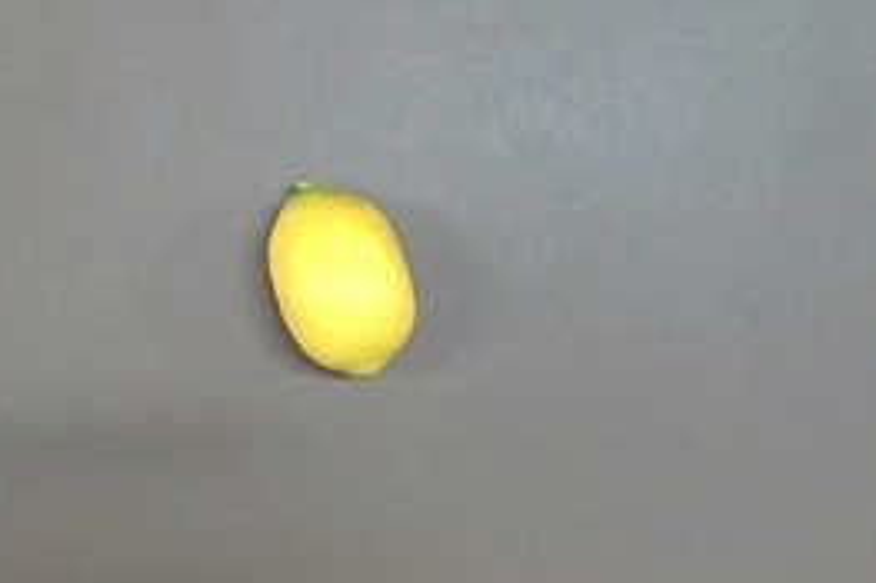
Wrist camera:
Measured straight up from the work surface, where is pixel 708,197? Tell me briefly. Pixel 708,197 is 0.0 cm above the work surface.
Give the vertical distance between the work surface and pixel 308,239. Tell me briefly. Pixel 308,239 is 4.4 cm above the work surface.
